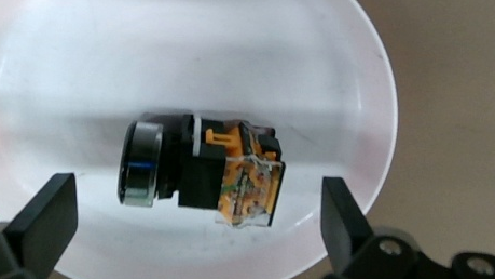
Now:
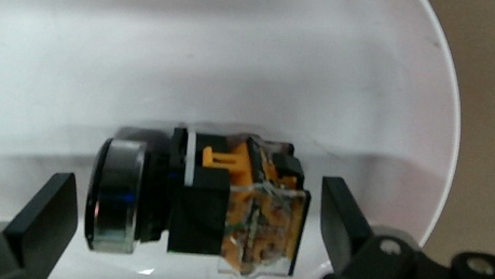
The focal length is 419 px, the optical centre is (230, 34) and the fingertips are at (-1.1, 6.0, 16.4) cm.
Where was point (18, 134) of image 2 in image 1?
[61, 115]
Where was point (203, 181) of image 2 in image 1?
[206, 153]
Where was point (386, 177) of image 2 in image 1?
[345, 151]
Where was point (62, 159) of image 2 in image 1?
[94, 136]
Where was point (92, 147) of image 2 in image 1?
[118, 125]
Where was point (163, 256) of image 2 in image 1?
[174, 209]
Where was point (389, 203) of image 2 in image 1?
[347, 171]
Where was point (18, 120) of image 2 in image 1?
[62, 105]
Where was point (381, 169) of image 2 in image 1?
[341, 145]
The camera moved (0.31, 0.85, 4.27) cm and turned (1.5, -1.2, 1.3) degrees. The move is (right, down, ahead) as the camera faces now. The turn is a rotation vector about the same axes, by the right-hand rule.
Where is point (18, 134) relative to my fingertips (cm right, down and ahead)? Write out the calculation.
Same point in image 1: (61, 115)
Lens distortion: small
Without the rotation = (61, 115) rotated by (-1.5, 1.2, -1.3) degrees = (72, 129)
Parallax in x = 72 - 18 = 54 px
Pixels from centre = 72 - 230 = -158 px
Depth = (focal length * move right - pixels from centre * move ahead) / parallax = (419 * 0.31 - (-158) * 4.27) / 54 = (129.89 - (-674.66)) / 54 = 804.55 / 54 = 14.9 cm
Right of the camera = (x - centre x) * depth / focal length = (18 - 230) * 14.9 / 419 = -7.5 cm
Down from the camera = (y - centre y) * depth / focal length = (134 - 34) * 14.9 / 419 = 3.6 cm
Offset = (right, down, depth) - fingertips = (-7.5, 3.6, 14.9) - (-1.1, 6.0, 16.4) = (-6.4, -2.4, -1.5) cm
Would closing now pinch that exact spot? no
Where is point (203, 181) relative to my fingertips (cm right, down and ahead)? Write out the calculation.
Same point in image 1: (206, 153)
Lens distortion: small
Without the rotation = (206, 153) rotated by (-1.5, 1.2, -1.3) degrees = (217, 165)
Parallax in y = 165 - 181 = -16 px
Pixels from centre = 165 - 34 = 131 px
Depth = (focal length * move down - pixels from centre * move ahead) / parallax = (419 * 0.85 - 131 * 4.27) / (-16) = (356.15 - 559.37) / (-16) = -203.22 / (-16) = 12.7 cm
Right of the camera = (x - centre x) * depth / focal length = (203 - 230) * 12.7 / 419 = -0.8 cm
Down from the camera = (y - centre y) * depth / focal length = (181 - 34) * 12.7 / 419 = 4.5 cm
Offset = (right, down, depth) - fingertips = (-0.8, 4.5, 12.7) - (-1.1, 6.0, 16.4) = (0.3, -1.5, -3.7) cm
Would closing now pinch that exact spot? no
